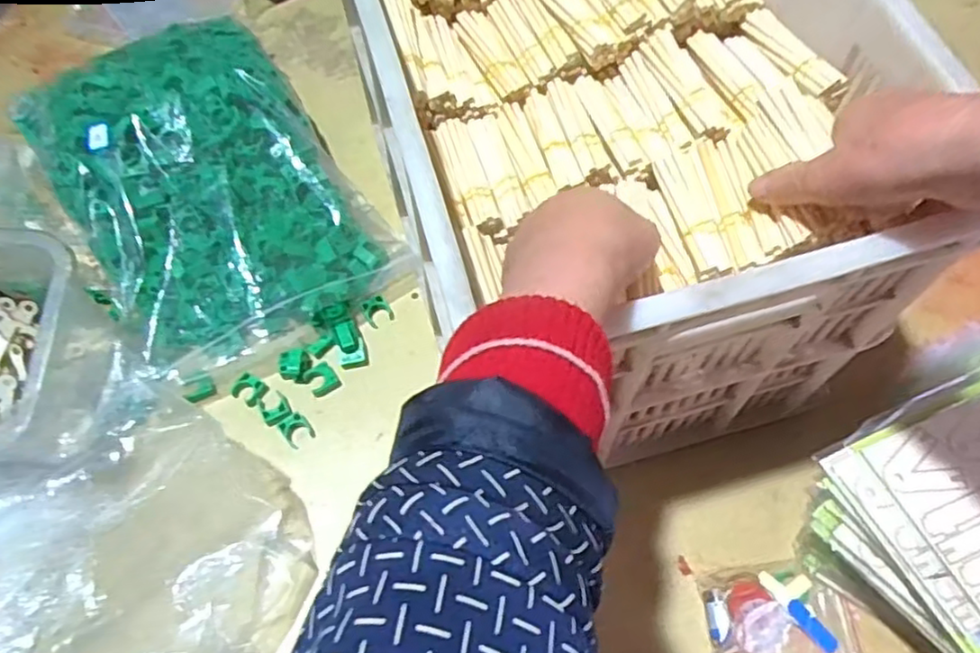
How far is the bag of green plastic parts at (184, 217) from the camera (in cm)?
63.3
